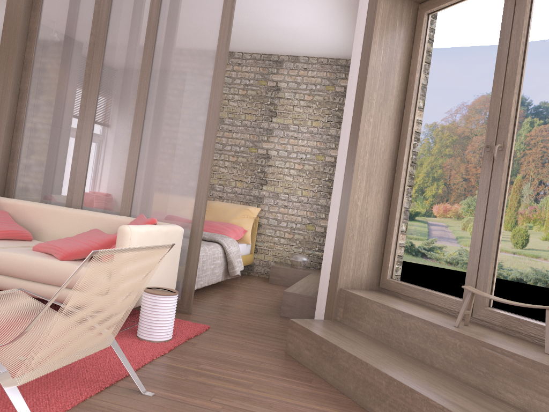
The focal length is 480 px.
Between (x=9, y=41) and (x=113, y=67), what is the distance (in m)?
1.13

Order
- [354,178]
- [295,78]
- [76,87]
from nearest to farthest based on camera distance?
[354,178]
[76,87]
[295,78]

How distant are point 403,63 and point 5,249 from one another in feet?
10.9

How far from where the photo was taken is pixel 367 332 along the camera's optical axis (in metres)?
3.23

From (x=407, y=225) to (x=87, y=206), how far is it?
2870mm

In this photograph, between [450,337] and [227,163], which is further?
[227,163]

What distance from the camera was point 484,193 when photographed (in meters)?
2.95

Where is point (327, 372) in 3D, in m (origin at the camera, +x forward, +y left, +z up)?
(2.90, -0.33, -1.01)

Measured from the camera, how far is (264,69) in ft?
22.9

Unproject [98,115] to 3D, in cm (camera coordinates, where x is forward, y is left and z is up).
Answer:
(444, 164, 84)

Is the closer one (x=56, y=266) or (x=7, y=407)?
(x=7, y=407)

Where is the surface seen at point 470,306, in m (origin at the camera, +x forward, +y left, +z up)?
(2.75, -1.13, -0.58)

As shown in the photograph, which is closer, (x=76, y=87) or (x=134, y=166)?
(x=134, y=166)

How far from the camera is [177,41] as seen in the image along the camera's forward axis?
423 centimetres

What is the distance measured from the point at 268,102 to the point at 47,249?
4.28 metres

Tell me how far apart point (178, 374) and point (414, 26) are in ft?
10.1

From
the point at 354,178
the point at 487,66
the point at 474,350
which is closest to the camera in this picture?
the point at 474,350

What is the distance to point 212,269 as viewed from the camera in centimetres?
512

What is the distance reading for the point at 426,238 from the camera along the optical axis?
132 inches

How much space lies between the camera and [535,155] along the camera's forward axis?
2.70 m

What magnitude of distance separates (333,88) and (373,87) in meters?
3.24

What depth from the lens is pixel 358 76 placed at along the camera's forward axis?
367 centimetres

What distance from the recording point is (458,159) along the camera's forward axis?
10.5 feet
